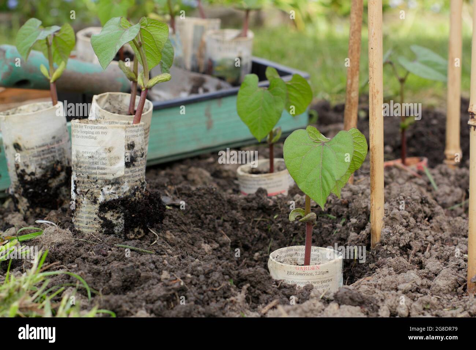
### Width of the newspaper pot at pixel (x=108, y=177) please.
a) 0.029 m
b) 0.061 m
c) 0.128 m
b)

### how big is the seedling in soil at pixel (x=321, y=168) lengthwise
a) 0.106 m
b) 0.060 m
a)

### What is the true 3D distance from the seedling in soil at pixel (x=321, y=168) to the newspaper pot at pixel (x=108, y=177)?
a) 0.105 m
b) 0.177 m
b)

